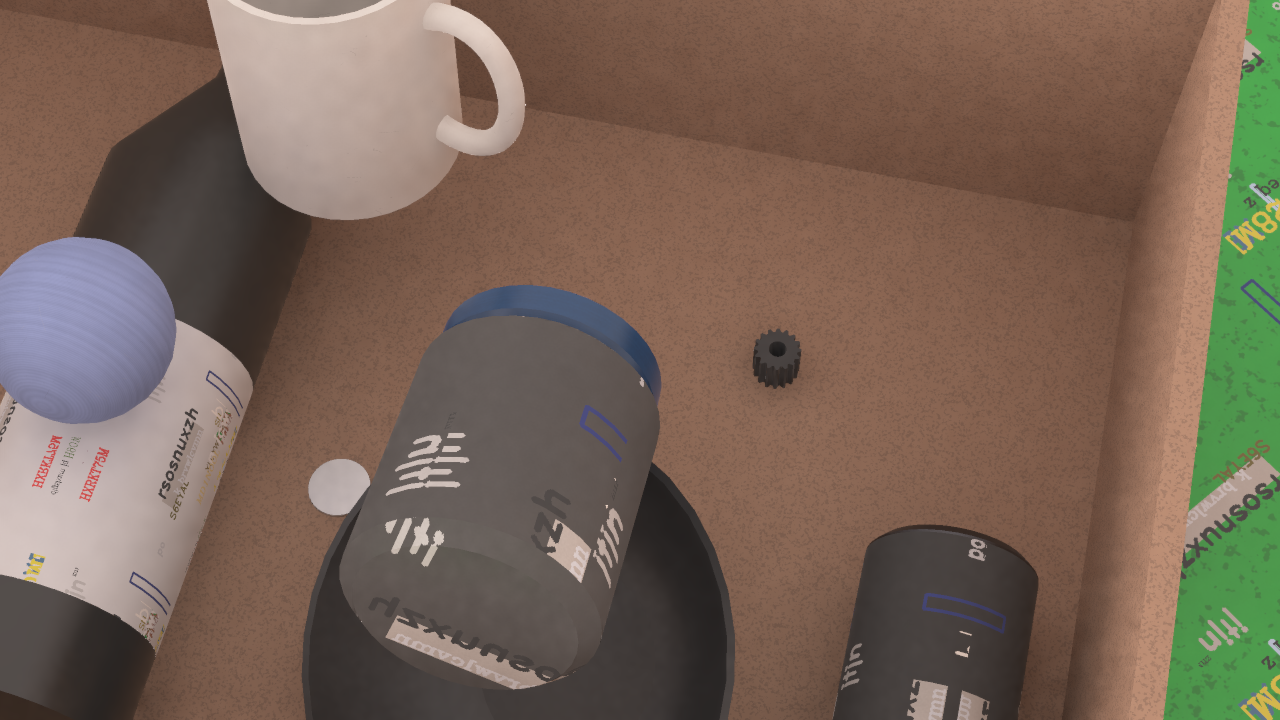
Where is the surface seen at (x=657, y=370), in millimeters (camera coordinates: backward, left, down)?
(-707, -6, 4)

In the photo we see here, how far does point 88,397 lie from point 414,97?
161 millimetres

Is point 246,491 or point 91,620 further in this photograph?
point 246,491

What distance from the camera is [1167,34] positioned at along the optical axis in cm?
79.3

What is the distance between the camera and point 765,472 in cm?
84.9

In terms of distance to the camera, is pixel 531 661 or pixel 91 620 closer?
pixel 531 661

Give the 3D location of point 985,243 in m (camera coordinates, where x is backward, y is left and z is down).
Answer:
(-0.900, -0.149, -0.050)

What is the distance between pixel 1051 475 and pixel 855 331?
10.2 centimetres

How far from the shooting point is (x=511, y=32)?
890mm

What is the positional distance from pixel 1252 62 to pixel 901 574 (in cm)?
33.8

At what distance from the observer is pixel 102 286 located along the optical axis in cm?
71.9

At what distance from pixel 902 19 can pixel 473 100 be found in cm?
21.5

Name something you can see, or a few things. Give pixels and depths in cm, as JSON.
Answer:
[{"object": "ball", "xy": [83, 330], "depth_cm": 71.3}, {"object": "bottle", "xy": [155, 461], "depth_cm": 77.0}]

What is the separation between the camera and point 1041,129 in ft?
2.830

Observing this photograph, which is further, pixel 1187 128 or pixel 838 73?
pixel 838 73

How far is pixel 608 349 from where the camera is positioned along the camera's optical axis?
679 mm

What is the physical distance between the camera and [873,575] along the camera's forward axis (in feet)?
2.538

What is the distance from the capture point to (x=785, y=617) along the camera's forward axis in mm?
819
